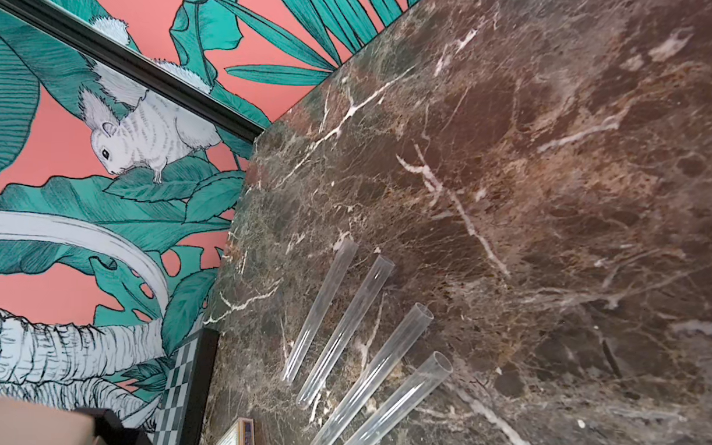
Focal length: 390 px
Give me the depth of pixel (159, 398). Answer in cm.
around 64.4cm
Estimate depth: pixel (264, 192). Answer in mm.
around 625mm
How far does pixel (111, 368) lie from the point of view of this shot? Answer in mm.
around 605mm
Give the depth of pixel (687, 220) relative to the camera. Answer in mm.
around 179mm
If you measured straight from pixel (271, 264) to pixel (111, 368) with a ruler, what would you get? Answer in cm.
around 36.2cm
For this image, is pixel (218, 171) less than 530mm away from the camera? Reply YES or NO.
NO
